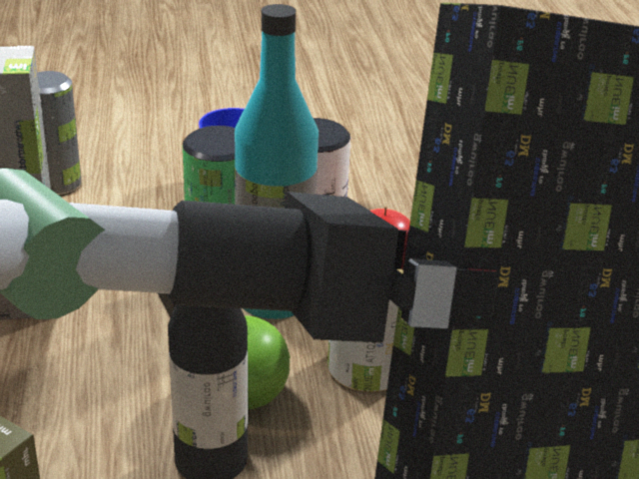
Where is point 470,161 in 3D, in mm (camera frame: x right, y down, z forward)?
(75, -39, 533)

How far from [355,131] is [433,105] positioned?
825mm

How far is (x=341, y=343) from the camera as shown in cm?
94.2

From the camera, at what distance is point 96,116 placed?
139.5 cm

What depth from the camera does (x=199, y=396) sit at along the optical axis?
813mm

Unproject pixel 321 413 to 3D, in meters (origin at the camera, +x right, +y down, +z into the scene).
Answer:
(0.002, 0.152, 0.938)

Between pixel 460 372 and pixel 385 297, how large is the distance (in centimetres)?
6.0

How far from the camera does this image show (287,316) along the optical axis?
1.051 metres

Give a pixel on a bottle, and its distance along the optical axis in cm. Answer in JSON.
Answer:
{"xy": [209, 390], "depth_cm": 80.9}

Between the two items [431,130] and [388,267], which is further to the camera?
[431,130]

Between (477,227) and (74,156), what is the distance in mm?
767

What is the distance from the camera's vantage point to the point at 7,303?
3.354 ft

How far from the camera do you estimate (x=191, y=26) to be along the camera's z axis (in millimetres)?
1659

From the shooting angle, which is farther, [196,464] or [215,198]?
[215,198]

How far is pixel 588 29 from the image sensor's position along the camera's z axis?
541 mm

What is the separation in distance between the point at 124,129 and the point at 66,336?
0.423m

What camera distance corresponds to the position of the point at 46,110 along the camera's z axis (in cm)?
116.3

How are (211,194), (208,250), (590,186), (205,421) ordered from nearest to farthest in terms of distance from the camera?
(208,250) → (590,186) → (205,421) → (211,194)
